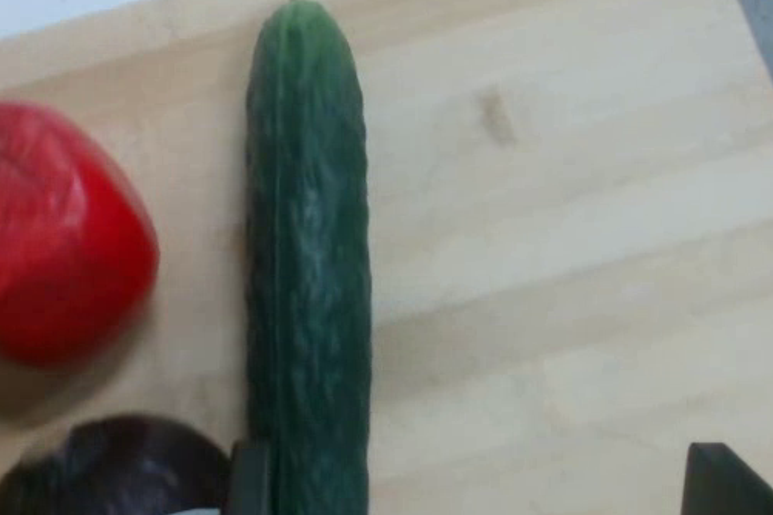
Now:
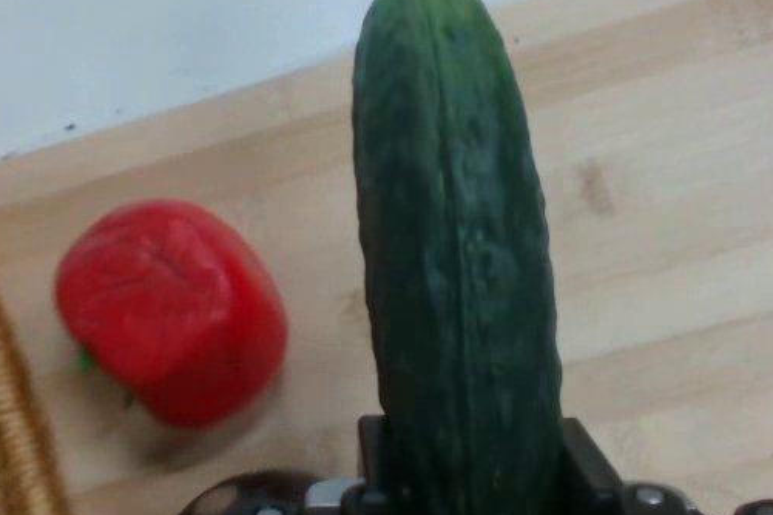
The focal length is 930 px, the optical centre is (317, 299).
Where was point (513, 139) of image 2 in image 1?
moved
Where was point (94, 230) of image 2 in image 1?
out of view
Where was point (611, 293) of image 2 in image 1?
[514, 227]
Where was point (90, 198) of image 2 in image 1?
out of view
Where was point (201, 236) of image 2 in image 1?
[54, 135]
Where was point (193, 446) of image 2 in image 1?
[51, 396]
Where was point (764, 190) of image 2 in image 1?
[671, 120]
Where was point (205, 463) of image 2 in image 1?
[64, 415]
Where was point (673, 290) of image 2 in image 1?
[578, 223]
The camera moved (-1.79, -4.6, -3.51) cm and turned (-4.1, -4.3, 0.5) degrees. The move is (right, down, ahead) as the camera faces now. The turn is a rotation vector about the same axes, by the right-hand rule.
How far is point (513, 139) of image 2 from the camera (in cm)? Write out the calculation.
In image 1: it moved, so can't triangulate
Estimated depth: about 15.5 cm
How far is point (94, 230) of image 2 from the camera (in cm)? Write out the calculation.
In image 1: out of view, so can't triangulate
Estimated depth: about 31.8 cm
